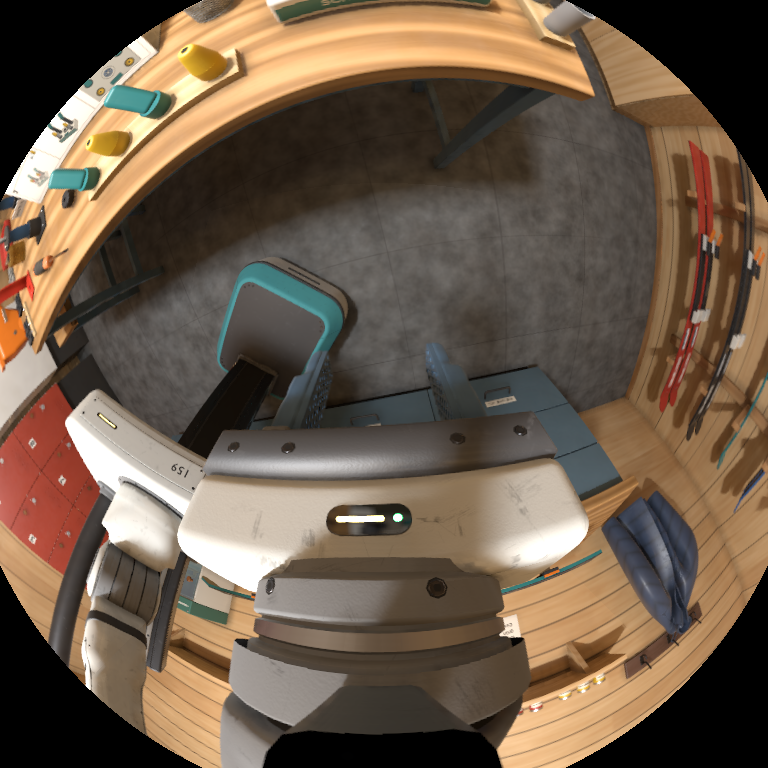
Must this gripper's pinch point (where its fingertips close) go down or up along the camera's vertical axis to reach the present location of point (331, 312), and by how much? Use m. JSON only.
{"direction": "up", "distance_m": 0.231}

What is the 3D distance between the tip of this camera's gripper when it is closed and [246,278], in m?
0.801

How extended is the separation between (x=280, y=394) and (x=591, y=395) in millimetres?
1958

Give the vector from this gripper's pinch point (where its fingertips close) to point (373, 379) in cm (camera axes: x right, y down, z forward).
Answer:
(-4.9, -0.7, 112.9)

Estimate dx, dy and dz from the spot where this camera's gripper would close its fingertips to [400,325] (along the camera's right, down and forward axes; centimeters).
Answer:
(7.8, -24.8, 96.6)

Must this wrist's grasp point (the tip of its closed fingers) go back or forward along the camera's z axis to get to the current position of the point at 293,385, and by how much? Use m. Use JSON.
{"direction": "back", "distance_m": 0.038}

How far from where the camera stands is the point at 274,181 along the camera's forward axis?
0.733 metres

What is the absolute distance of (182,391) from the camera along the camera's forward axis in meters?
1.304

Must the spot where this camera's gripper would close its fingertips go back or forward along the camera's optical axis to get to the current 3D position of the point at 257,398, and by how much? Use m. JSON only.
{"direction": "forward", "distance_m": 0.633}

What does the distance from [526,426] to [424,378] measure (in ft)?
4.055

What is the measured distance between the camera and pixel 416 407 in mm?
1125

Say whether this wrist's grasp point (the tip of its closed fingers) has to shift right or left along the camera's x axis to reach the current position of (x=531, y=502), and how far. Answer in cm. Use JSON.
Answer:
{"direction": "right", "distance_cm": 3.9}

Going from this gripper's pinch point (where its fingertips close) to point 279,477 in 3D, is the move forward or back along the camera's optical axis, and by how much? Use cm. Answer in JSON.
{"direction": "back", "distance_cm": 9.9}

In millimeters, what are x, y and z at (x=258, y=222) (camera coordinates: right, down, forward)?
(-522, -672, 828)

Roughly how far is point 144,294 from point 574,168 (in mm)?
2301

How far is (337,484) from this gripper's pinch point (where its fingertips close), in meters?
0.111

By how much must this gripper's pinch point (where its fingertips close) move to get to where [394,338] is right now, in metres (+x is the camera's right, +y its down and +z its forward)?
(0.052, -0.194, 1.003)

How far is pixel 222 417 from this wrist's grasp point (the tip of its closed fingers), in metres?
0.697

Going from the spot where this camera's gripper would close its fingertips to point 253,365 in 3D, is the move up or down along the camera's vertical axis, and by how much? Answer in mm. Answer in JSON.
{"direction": "up", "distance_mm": 56}

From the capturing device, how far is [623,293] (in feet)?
3.212
